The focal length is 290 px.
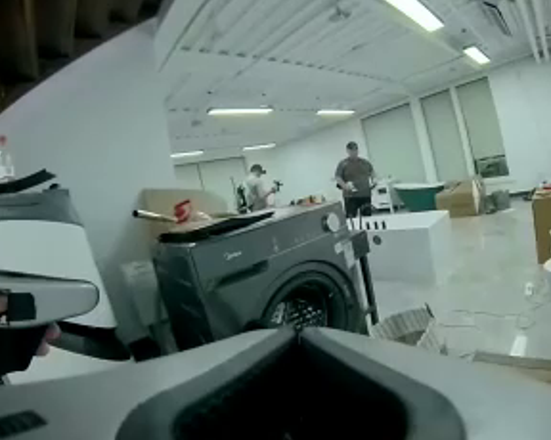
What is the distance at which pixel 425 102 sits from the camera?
509.8cm

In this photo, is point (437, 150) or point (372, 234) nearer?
point (372, 234)

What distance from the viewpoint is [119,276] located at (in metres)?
2.134

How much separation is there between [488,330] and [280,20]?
3662 millimetres

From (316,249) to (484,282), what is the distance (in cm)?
248.2

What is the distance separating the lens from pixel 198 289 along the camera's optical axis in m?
0.785

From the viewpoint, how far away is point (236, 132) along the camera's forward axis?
5.565 meters

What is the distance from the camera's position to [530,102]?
13.422 feet

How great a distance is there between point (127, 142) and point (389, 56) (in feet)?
14.096

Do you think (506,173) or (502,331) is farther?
(506,173)

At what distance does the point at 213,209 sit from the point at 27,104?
1636mm

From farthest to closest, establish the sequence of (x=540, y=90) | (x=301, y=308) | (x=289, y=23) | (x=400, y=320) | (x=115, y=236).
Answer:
(x=540, y=90) > (x=289, y=23) > (x=115, y=236) > (x=400, y=320) > (x=301, y=308)

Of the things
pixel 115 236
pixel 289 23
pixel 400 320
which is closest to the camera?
pixel 400 320

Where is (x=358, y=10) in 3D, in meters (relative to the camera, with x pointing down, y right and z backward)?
(-2.468, 0.976, -2.804)

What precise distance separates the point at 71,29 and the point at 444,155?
20.107 feet

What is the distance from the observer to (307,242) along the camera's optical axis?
1007mm

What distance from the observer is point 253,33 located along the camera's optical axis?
3068mm

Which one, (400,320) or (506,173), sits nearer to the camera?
(400,320)

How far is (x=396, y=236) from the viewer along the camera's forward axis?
10.029 ft

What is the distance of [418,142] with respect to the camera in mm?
5382

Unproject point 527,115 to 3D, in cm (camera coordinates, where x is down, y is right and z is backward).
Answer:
(-189.0, 487.7, -421.7)

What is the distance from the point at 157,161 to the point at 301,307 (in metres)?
1.945

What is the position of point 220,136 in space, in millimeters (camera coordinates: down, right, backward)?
(-1641, -1101, -5558)
